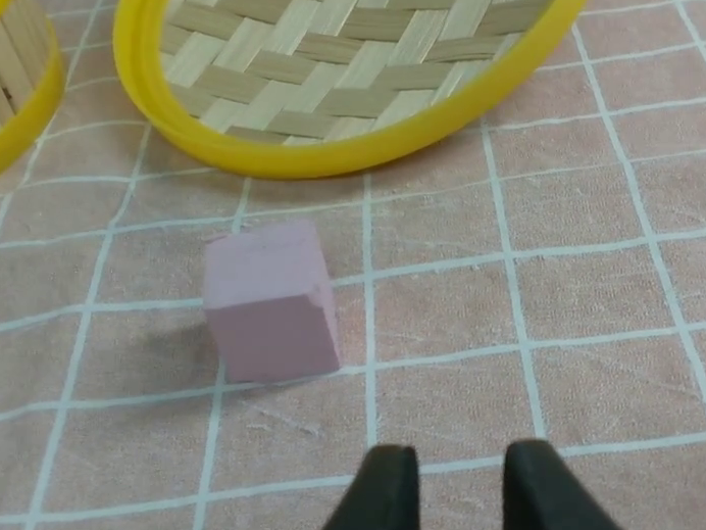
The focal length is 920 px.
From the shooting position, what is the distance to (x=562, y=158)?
341mm

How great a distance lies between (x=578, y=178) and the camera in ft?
1.085

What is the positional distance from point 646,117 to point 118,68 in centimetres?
22.7

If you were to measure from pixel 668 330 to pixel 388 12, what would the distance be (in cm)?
20.7

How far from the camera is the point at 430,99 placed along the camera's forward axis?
0.362 m

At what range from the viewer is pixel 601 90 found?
37.1 centimetres

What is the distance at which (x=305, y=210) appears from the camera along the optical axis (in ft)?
1.132

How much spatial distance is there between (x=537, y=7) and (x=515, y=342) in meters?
0.153

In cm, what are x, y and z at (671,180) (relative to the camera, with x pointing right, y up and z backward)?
(11.3, 3.0, -32.1)

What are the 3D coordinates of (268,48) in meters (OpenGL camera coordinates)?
(-0.038, 0.097, -0.421)

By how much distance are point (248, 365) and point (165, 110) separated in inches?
6.35

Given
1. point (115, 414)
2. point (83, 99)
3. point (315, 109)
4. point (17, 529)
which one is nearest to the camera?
point (17, 529)

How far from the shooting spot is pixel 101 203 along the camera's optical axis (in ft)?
1.223

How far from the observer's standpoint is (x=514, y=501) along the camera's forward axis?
102 mm

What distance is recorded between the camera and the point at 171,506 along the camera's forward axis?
0.855 ft

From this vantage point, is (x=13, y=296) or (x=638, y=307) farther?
(x=13, y=296)

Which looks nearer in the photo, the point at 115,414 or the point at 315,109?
the point at 115,414

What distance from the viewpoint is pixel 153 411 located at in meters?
0.288

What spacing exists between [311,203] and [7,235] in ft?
0.390

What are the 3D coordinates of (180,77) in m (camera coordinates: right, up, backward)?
(-0.077, 0.084, -0.421)

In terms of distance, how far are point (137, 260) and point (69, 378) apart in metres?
0.054

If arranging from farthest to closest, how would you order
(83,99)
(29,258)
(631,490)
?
(83,99) > (29,258) > (631,490)
